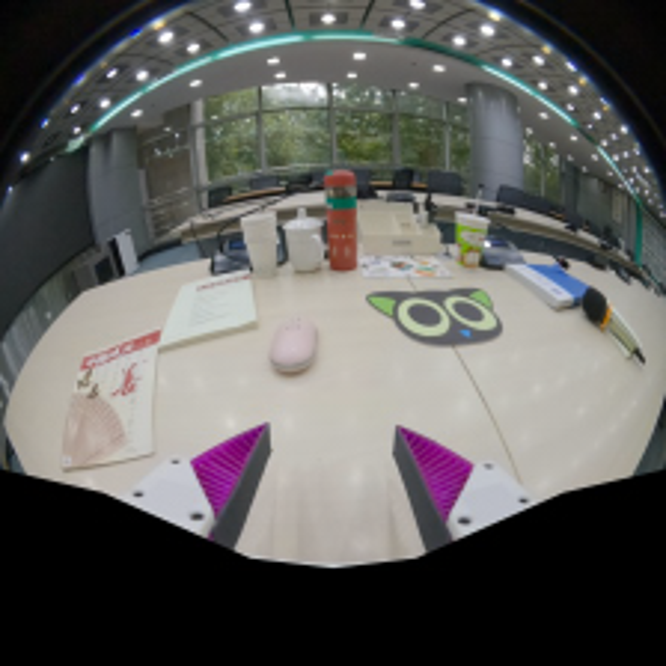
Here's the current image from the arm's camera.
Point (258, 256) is 54 millimetres above the table.
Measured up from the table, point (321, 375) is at 0 millimetres.
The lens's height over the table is 226 millimetres.
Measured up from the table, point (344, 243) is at 65 millimetres.
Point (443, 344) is 0 millimetres above the table.
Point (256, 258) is 48 millimetres above the table.
